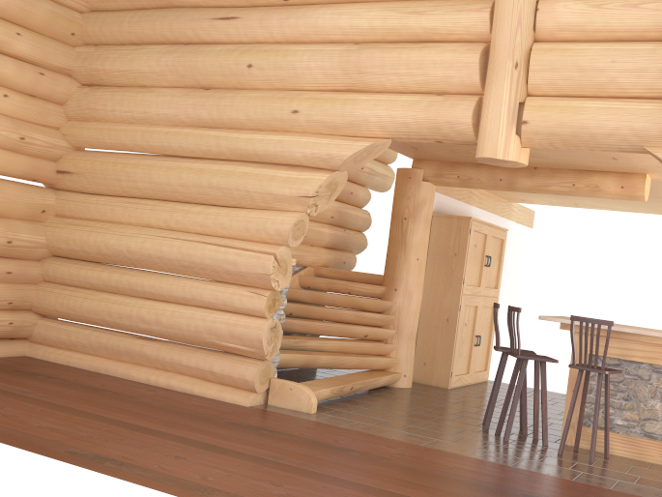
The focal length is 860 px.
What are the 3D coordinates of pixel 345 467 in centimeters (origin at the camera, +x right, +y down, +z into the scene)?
(11, 165, 644)

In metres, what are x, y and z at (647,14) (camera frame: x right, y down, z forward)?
(2.60, -1.91, 7.08)

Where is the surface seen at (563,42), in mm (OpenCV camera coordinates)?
(2034, -1802, 7533)

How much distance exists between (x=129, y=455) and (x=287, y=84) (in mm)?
4243

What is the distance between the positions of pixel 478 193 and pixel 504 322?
328 cm

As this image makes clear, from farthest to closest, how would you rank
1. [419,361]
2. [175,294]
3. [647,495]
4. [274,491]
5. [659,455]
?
[419,361], [175,294], [659,455], [647,495], [274,491]

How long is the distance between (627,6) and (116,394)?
5.74m

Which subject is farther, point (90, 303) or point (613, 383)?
point (90, 303)

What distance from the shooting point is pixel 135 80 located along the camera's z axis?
958cm

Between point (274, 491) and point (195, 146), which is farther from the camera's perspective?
point (195, 146)

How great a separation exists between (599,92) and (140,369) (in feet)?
17.6

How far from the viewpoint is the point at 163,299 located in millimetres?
9131

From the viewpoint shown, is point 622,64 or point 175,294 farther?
point 175,294

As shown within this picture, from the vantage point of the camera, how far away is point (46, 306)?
9787mm

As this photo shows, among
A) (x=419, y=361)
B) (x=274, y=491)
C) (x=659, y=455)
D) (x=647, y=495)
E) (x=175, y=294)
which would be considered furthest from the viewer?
(x=419, y=361)

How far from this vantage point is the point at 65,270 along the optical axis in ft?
32.0

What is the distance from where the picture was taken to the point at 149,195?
944 cm

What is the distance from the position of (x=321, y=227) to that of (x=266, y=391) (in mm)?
3553

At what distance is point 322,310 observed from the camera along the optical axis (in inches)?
436

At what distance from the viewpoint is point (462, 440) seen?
26.8 ft

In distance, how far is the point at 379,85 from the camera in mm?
8178

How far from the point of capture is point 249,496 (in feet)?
17.5

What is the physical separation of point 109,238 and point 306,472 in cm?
429
